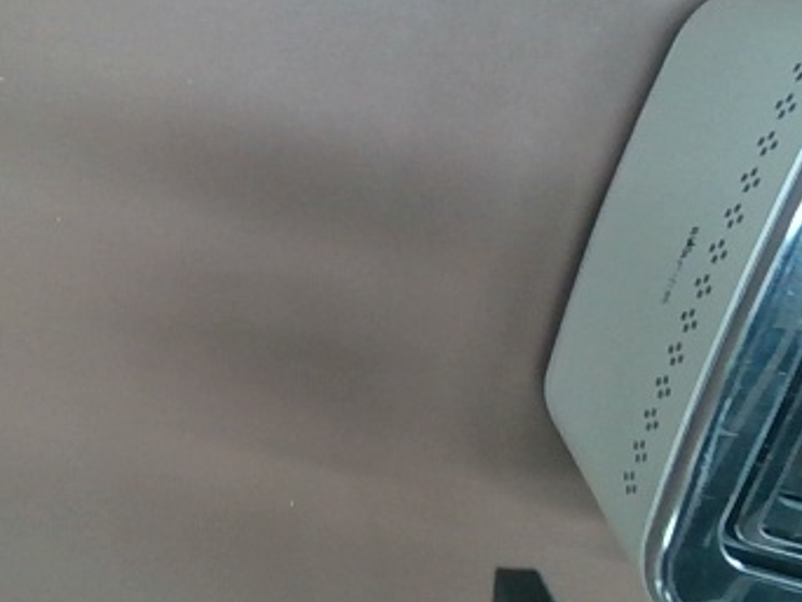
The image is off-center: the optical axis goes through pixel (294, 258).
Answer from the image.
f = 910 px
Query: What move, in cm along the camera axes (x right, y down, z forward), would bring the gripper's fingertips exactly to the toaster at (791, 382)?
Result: (17.0, -2.0, 12.6)
